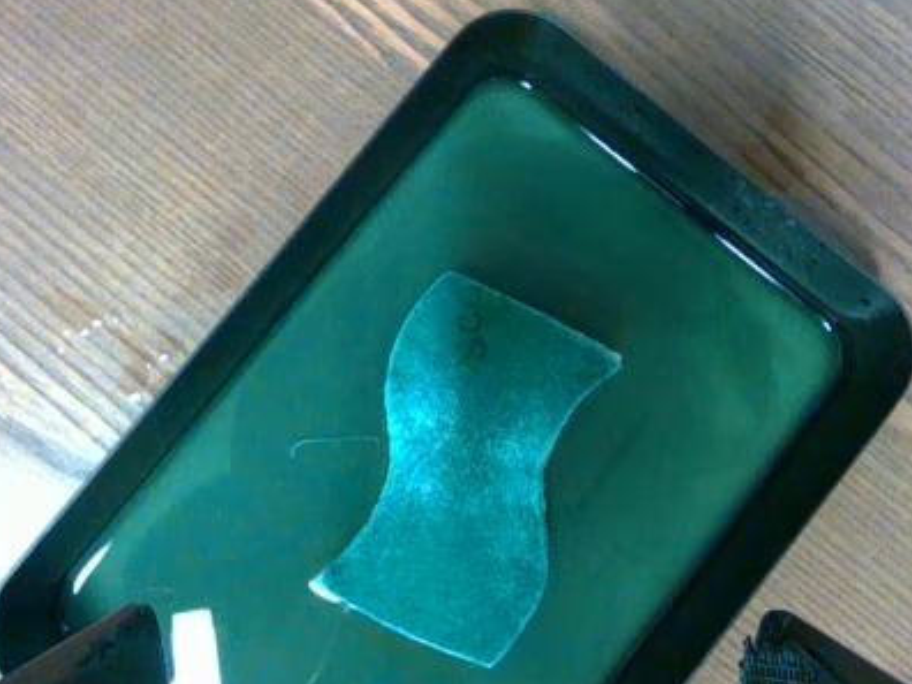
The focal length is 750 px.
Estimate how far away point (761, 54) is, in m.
0.288
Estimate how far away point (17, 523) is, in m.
0.267
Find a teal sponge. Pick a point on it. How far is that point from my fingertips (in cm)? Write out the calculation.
Where the fingertips would meet: at (448, 650), depth ≈ 9.5 cm
Teal sponge: at (470, 468), depth ≈ 24.2 cm
Ahead = object depth - fingertip depth = 24.2 - 9.5 = 14.7 cm
Right of the fingertips ≈ 0.6 cm
Down from the fingertips ≈ -0.7 cm
Straight-line distance = √(ahead² + right² + down²) = √(14.7² + 0.6² + (-0.7)²) = 14.7 cm
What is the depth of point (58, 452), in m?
0.268
